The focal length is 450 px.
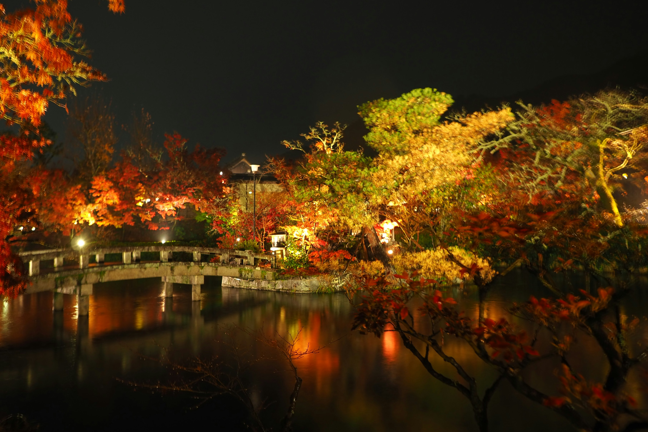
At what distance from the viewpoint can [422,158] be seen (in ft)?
48.5

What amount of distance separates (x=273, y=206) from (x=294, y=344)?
10.4 metres

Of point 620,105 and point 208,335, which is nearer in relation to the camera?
point 208,335

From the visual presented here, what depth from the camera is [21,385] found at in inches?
327

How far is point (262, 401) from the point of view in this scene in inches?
293

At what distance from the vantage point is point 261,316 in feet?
44.1

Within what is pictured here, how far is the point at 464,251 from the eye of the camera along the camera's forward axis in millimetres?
17980

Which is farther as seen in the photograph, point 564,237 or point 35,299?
point 35,299

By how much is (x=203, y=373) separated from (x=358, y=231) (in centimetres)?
1119

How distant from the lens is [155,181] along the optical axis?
76.9ft

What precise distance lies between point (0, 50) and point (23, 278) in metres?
4.97

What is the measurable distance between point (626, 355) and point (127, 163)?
79.0 ft

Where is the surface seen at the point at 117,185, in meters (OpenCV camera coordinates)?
(-10.79, -1.59, 23.23)

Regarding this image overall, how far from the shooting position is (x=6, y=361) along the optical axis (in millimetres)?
9555

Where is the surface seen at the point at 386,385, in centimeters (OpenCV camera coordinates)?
(117, 317, 834)

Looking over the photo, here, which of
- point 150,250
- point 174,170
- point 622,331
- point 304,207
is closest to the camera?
point 622,331

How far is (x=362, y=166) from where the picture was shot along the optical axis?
1634 centimetres

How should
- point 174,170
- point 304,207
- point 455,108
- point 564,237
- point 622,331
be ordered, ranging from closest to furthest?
point 622,331 < point 564,237 < point 304,207 < point 174,170 < point 455,108

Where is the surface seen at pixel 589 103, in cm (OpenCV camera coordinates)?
(1110, -468, 1873)

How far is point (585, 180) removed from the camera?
20003mm

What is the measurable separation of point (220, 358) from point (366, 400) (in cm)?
369

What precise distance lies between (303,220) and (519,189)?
8.89 metres

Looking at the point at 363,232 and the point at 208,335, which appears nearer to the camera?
the point at 208,335
